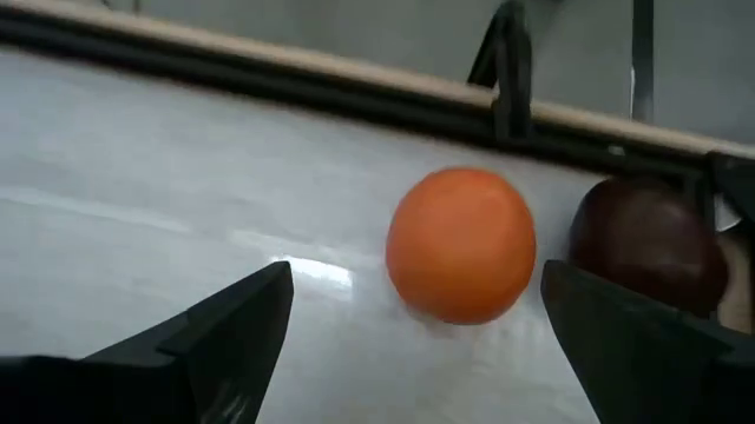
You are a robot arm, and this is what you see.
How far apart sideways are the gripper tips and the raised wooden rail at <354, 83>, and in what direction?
left by 0.029 m

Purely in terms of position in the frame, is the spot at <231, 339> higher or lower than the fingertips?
lower

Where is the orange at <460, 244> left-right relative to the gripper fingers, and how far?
right by 0.025 m

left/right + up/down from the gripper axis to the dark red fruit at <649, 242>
right by 0.119 m; down by 0.022 m

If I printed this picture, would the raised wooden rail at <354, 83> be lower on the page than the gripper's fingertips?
no

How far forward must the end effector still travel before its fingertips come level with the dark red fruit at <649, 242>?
0.072 m

